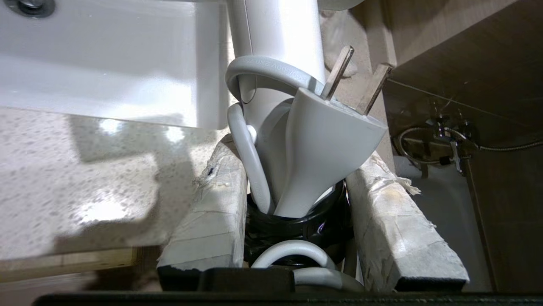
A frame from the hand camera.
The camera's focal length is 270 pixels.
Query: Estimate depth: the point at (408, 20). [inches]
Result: ~17.2 in.
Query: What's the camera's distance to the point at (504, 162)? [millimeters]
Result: ~959 mm.
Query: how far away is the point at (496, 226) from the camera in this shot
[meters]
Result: ~0.988 m.
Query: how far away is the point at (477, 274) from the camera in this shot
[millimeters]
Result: ~983 mm.
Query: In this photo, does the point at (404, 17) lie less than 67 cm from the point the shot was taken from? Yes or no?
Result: Yes.
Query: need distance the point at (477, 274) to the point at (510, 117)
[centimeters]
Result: ~60.4 cm.
